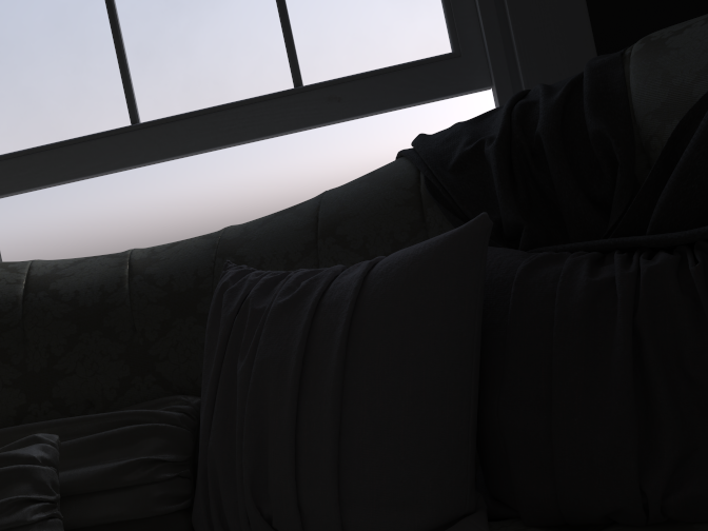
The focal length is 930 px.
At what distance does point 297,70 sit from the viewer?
2320mm

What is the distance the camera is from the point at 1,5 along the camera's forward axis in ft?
7.82

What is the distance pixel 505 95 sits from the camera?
7.25ft

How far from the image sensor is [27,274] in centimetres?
185

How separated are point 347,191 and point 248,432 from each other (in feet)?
1.99

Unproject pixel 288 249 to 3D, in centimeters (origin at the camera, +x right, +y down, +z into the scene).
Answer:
(-12, -3, 173)

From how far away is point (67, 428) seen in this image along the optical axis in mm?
1597

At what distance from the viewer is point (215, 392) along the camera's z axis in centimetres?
147

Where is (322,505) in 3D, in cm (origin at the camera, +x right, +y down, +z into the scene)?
(-4, 32, 126)

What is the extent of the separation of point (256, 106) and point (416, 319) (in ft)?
3.83

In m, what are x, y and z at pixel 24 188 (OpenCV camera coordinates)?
(-0.84, -0.20, 2.37)

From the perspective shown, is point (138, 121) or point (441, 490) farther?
point (138, 121)

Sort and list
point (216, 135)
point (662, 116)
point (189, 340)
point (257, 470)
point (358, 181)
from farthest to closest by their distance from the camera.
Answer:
point (216, 135)
point (358, 181)
point (189, 340)
point (662, 116)
point (257, 470)

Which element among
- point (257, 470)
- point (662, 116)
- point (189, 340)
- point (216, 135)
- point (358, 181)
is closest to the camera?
point (257, 470)

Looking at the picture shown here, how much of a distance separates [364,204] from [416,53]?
28.4 inches

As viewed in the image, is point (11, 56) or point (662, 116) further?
point (11, 56)

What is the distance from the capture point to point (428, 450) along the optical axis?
126 centimetres

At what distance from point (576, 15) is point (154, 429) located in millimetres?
1347

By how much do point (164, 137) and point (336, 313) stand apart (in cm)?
116

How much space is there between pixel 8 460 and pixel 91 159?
1.12 metres

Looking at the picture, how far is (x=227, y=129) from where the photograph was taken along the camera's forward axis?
2.32m

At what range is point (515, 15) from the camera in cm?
217

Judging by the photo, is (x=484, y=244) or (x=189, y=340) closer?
(x=484, y=244)
